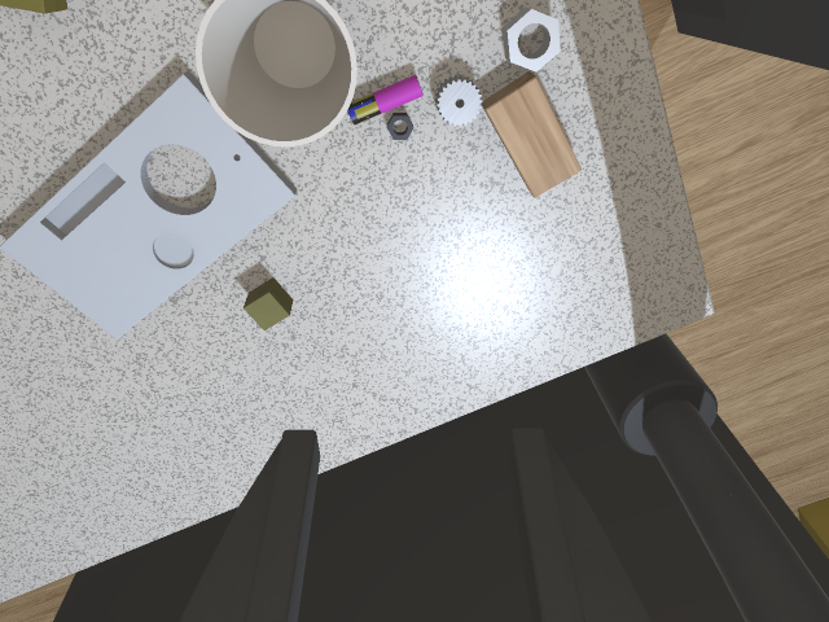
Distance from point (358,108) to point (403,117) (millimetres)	31
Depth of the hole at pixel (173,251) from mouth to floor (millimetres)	4
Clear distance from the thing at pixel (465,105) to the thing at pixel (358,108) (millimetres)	8
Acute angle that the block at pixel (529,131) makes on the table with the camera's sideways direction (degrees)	58
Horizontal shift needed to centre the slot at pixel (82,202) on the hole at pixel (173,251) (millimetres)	66
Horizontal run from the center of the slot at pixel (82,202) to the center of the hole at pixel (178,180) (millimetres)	69
